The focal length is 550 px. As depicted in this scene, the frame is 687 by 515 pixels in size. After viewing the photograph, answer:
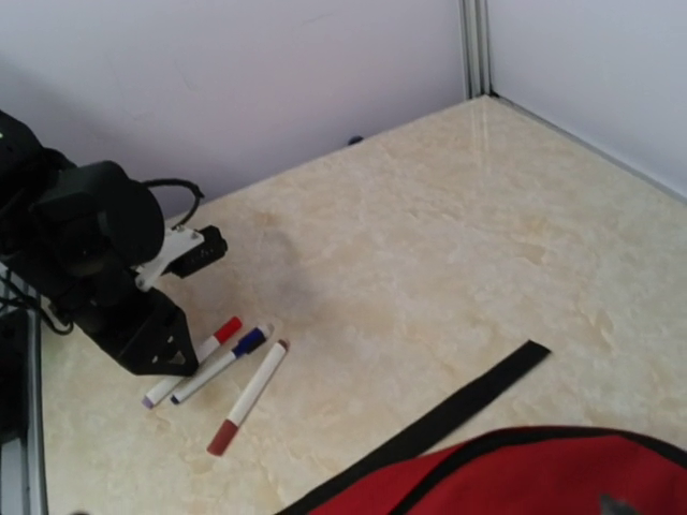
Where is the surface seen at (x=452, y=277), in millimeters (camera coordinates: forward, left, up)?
(534, -113, -19)

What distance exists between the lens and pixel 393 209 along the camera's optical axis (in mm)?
638

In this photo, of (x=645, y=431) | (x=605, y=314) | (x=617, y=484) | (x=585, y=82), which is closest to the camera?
(x=617, y=484)

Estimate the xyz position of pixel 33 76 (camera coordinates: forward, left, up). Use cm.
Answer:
(59.2, 36.7, 21.9)

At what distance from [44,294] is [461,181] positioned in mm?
479

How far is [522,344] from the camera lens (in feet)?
1.490

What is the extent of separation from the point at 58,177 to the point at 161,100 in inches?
14.58

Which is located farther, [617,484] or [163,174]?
[163,174]

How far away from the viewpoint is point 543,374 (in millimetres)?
427

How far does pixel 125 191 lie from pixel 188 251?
127mm

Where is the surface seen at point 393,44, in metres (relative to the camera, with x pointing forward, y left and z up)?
(0.787, -0.083, 0.320)

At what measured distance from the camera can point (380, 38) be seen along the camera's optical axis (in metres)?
0.772

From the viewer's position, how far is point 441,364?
1.497 ft

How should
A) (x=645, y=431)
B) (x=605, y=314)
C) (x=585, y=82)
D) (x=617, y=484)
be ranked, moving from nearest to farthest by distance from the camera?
(x=617, y=484) → (x=645, y=431) → (x=605, y=314) → (x=585, y=82)

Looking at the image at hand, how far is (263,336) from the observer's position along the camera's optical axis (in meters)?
0.512

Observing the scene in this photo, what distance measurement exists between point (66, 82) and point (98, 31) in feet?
0.241

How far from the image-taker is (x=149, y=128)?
694 millimetres

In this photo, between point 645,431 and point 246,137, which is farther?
point 246,137

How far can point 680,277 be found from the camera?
0.473 m

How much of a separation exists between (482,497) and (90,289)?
0.304m

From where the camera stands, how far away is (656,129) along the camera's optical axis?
0.579 metres

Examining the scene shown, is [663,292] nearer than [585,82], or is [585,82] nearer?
[663,292]

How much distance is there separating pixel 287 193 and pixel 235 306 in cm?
20.4
